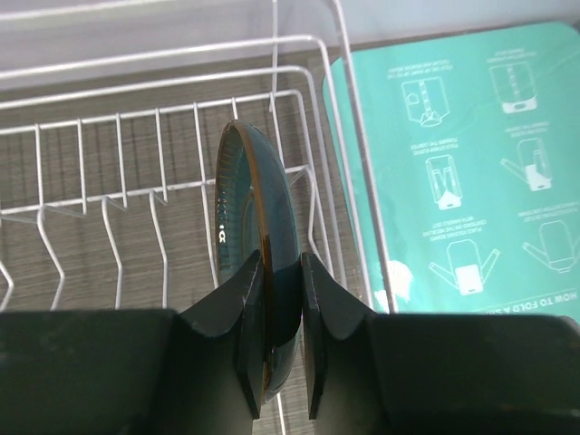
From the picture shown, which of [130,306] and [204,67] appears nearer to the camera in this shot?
[130,306]

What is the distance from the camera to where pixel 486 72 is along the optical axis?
308mm

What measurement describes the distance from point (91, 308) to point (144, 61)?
202 mm

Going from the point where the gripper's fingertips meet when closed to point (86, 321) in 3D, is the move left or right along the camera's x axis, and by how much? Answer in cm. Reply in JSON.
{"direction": "left", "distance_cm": 1.7}

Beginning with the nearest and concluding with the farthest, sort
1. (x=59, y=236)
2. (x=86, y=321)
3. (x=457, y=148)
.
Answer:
(x=86, y=321) → (x=59, y=236) → (x=457, y=148)

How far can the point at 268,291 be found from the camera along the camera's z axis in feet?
0.385

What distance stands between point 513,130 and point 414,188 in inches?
4.06

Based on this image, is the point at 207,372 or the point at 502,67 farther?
the point at 502,67

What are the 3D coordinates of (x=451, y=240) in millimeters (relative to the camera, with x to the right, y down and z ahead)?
(132, 19, 291)

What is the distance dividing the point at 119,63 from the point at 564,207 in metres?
0.383

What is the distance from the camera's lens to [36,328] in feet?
0.108

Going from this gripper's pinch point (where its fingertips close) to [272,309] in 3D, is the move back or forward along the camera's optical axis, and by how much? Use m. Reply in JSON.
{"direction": "back", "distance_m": 0.033}

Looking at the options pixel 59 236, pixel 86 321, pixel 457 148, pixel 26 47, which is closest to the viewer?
pixel 86 321

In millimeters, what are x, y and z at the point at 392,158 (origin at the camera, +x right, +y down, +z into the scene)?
(85, -49, 296)

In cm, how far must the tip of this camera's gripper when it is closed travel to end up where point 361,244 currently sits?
14.6

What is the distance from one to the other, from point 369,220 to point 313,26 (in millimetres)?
159

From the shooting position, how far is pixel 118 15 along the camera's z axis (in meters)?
0.227

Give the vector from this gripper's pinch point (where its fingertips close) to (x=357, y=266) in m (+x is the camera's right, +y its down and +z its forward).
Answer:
(0.056, 0.022, 0.136)

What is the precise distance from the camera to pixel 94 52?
259mm

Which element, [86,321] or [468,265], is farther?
[468,265]

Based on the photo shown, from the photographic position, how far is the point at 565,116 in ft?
1.010

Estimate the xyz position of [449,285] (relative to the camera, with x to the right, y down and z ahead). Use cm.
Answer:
(12.8, 5.6, 28.7)

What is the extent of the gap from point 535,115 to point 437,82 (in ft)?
0.298

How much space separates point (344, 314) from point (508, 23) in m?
0.355

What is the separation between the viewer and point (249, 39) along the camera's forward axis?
276 mm

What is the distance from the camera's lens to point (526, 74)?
310 mm

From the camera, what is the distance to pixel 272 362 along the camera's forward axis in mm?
116
